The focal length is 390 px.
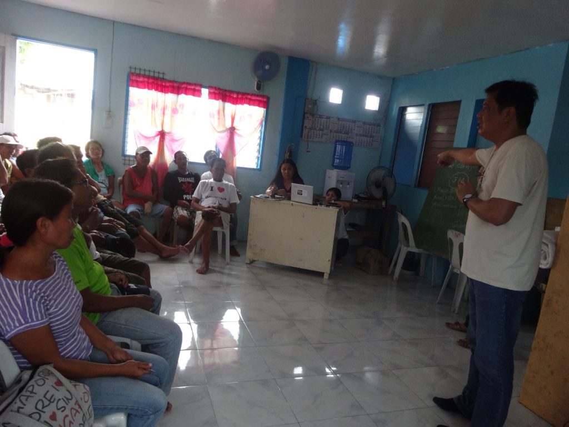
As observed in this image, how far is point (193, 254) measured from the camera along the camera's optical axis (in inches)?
169

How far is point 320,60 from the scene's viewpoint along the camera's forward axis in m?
5.29

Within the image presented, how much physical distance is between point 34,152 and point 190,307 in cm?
155

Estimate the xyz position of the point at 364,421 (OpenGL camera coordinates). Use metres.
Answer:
(0.41, -1.07, -1.98)

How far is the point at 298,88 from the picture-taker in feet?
17.6

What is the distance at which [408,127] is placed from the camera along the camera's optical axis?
5.46 m

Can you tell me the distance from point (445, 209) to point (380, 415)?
2.86m

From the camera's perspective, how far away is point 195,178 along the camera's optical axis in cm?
498

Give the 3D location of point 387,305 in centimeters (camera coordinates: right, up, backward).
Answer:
(98, -88, -369)

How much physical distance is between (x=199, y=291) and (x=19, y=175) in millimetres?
2141

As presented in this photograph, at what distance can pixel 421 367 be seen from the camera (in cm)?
260

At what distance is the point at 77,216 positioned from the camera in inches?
73.6

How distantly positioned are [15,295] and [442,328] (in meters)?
3.16

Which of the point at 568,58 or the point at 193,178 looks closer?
the point at 568,58

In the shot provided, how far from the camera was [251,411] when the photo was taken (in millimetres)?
1946

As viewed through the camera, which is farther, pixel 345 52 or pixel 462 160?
pixel 345 52

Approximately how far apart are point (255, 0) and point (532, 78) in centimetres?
271

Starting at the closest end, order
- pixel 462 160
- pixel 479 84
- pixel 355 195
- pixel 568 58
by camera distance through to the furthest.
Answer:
pixel 462 160
pixel 568 58
pixel 479 84
pixel 355 195

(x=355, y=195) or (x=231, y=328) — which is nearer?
(x=231, y=328)

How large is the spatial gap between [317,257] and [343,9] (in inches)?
94.7

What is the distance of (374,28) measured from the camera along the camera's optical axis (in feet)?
12.4

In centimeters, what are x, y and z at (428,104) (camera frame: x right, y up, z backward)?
(188, 143, -505)

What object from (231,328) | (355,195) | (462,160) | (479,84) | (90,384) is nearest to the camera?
(90,384)
